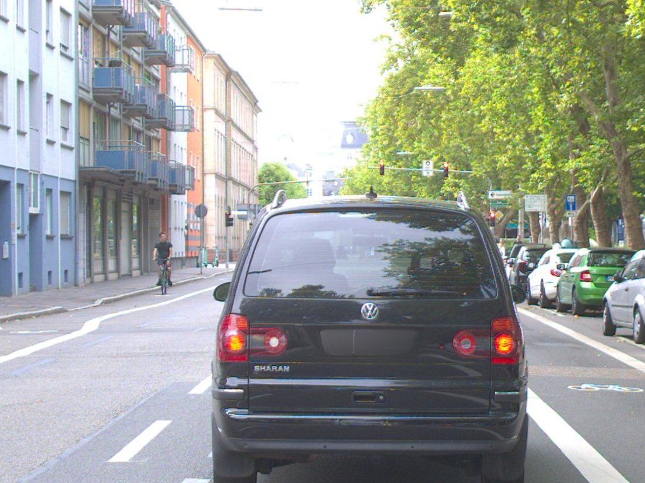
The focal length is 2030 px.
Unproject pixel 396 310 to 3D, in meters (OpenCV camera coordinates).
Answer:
(0.38, 0.35, 10.37)

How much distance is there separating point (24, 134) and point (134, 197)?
81.1ft

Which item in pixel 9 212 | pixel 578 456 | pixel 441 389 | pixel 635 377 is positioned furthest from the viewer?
pixel 9 212

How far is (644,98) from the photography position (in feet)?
204

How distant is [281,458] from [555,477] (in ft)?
10.2

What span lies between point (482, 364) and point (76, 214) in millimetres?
51619

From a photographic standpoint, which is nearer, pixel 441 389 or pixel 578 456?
pixel 441 389

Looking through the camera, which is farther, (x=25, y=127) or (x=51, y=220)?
(x=51, y=220)

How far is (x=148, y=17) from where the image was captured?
71.9 meters

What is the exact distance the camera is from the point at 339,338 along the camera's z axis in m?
10.3

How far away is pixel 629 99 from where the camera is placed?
219 feet

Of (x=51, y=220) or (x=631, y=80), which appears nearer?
(x=51, y=220)

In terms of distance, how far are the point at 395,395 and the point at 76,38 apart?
52.0m

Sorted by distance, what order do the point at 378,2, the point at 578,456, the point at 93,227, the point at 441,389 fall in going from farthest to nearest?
the point at 378,2 → the point at 93,227 → the point at 578,456 → the point at 441,389

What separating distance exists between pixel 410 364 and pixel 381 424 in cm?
34

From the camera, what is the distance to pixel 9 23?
50678 millimetres

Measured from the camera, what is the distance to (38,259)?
5449cm

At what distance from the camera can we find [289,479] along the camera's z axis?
11.2 m

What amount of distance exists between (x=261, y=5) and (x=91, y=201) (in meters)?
8.57

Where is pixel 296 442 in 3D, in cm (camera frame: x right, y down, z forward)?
(-13, 101, 1024)

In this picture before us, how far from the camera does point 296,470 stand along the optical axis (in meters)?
10.5

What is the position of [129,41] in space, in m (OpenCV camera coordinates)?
(-6.95, -7.16, 73.59)

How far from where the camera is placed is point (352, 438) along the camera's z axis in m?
10.1
